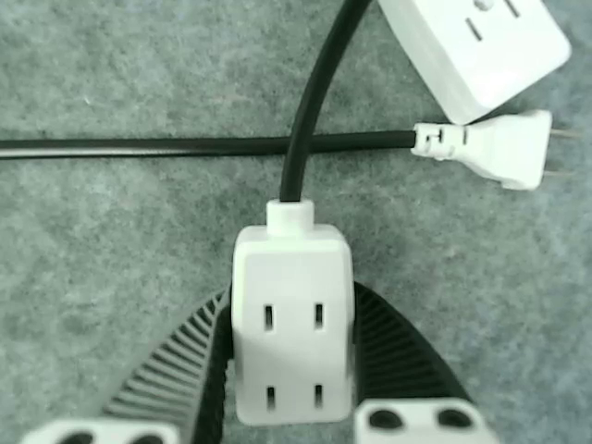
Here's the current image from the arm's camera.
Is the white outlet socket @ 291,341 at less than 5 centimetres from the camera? Nope
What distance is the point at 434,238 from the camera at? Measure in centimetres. I'd say 13.6 centimetres.
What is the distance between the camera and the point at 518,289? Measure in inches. Maybe 5.6 inches.
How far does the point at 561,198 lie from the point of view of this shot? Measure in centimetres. Somewhere near 14.0 centimetres.
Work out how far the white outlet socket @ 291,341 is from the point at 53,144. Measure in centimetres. roughly 8.5 centimetres
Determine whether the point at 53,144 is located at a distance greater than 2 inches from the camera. Yep
